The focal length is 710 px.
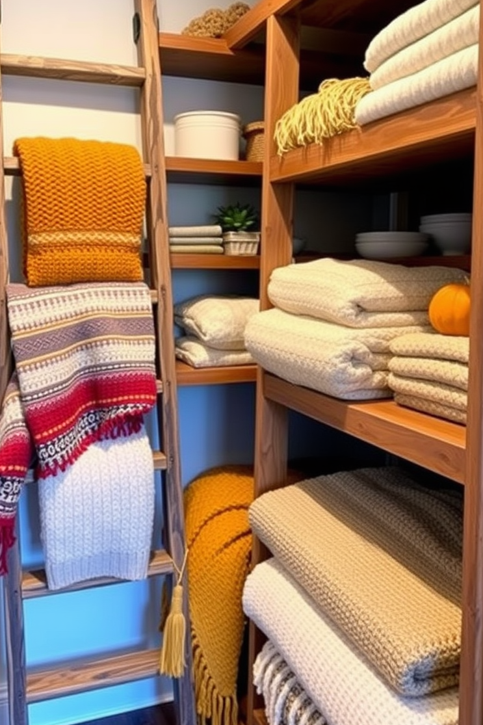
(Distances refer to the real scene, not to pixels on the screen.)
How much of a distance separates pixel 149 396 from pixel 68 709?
1015 mm

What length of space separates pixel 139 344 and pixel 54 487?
0.39 m

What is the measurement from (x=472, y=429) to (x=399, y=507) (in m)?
0.57

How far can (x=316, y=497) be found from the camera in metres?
1.66

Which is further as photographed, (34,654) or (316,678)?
(34,654)

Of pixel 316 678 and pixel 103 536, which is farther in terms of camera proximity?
pixel 103 536

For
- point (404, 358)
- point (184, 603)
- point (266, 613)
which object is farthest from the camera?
point (184, 603)

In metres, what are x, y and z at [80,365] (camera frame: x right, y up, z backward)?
(-0.39, -0.01, -1.70)

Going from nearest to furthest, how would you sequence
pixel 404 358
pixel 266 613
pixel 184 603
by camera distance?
1. pixel 404 358
2. pixel 266 613
3. pixel 184 603

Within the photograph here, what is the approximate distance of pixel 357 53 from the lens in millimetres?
2013

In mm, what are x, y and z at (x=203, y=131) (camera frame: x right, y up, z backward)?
(-103, 632, -1899)

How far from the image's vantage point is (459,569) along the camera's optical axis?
1.31m

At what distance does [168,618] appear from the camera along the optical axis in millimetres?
1881

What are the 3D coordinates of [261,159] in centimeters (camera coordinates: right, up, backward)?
(6, 56, -192)

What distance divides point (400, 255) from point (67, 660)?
1.47 metres

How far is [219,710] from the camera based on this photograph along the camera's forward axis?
1970 mm

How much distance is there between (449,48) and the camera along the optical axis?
41.1 inches

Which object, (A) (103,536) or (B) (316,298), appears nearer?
(B) (316,298)

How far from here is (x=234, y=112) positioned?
212cm

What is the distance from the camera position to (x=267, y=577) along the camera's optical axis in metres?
1.63

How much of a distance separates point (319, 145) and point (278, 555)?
89cm

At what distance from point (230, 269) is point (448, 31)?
1122 millimetres

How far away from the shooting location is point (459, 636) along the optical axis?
1.16 meters
